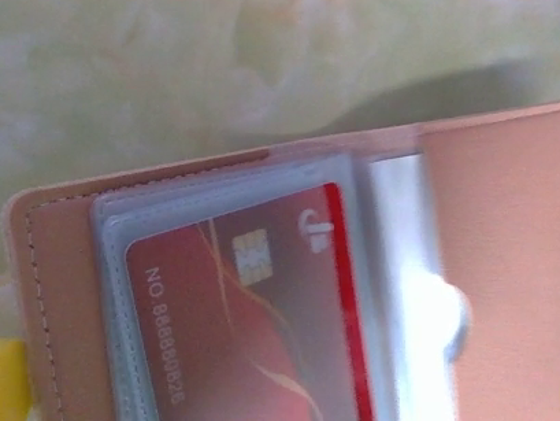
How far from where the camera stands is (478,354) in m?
0.15

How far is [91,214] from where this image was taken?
9.7cm

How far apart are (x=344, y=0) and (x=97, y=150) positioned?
0.07 m

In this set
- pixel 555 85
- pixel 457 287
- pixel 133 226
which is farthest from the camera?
pixel 555 85

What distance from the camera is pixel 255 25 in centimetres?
13.0

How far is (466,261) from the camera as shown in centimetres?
14.0

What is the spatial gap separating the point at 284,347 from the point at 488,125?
3.00 inches

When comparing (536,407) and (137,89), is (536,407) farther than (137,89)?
Yes

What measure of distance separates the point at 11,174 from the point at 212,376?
0.06 m

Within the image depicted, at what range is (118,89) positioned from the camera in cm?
11.8

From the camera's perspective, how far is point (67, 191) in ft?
0.32

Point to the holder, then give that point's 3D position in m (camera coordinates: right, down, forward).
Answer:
(523, 250), at (0.066, 0.011, 0.146)

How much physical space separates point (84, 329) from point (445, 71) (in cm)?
11.9

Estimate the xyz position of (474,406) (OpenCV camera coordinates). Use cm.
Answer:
(5.2, 5.2, 14.7)

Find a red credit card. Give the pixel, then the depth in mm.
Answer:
(236, 372), 109 mm

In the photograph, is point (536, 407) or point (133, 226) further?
point (536, 407)

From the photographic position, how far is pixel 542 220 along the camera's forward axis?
14.7 cm

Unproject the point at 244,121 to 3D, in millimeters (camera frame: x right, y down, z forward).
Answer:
(-9, -22, 131)

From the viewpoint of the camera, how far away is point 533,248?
5.80 inches
